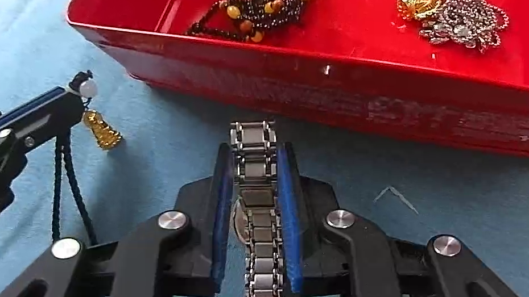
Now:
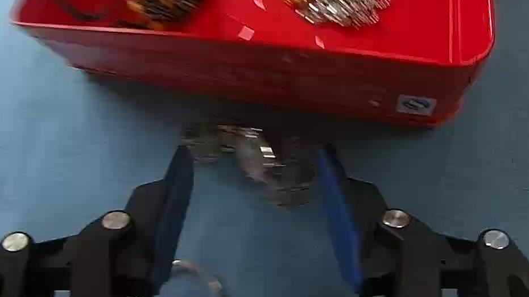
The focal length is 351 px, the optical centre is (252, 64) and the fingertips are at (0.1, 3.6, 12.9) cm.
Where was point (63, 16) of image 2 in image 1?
[126, 16]
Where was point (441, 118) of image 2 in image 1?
out of view
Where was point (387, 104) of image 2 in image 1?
out of view
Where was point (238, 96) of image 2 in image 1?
[342, 121]
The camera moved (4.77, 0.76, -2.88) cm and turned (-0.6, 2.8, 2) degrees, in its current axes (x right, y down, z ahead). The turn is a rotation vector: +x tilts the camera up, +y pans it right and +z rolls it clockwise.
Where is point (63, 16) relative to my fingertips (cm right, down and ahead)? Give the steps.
In image 1: (126, 16)
Lens distortion: too large to triangulate
Depth ≈ 21.6 cm
Right of the camera ≈ -13.1 cm
Down from the camera ≈ -3.3 cm
From the fingertips = (right, down, depth) − fingertips = (-13.1, -3.3, 21.6) − (0.1, 3.6, 12.9) = (-13.2, -6.9, 8.7) cm
Would closing now pinch that exact spot? no
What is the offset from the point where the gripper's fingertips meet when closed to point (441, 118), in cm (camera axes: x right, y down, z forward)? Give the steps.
In image 1: out of view, so can't triangulate
Depth ≈ 13.2 cm
Right of the camera ≈ 8.0 cm
Down from the camera ≈ 2.3 cm
From the fingertips = (right, down, depth) − fingertips = (8.0, 2.3, 13.2) − (0.1, 3.6, 12.9) = (7.9, -1.3, 0.3) cm
Would closing now pinch that exact spot? no
